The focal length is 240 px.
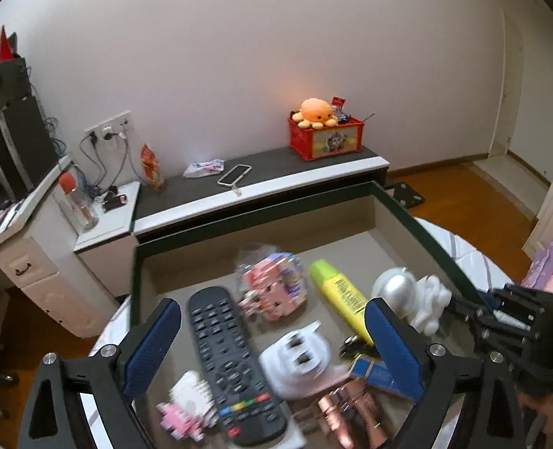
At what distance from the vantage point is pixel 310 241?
10.61 inches

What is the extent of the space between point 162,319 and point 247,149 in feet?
3.827

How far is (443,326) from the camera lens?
0.176m

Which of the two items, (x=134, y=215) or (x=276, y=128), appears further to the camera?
(x=276, y=128)

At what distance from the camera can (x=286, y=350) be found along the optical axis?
13.3cm

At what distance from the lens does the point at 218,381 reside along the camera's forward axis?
138 millimetres

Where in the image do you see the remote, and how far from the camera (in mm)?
(234, 362), 151 mm

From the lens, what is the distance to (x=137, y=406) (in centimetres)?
10.5

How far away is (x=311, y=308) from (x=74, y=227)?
105.2cm

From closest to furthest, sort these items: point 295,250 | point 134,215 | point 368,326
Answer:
point 368,326, point 295,250, point 134,215

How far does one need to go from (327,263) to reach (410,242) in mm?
94

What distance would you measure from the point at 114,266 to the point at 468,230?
2.024m

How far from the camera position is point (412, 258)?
8.80 inches

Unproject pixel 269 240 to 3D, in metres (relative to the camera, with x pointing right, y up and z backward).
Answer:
(-0.008, -0.017, -0.257)

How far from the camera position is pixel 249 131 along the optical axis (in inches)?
43.82

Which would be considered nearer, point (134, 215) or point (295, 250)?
point (295, 250)

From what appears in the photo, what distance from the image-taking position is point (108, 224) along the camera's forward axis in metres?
0.798

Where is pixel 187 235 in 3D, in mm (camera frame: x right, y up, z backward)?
(-88, -10, -226)
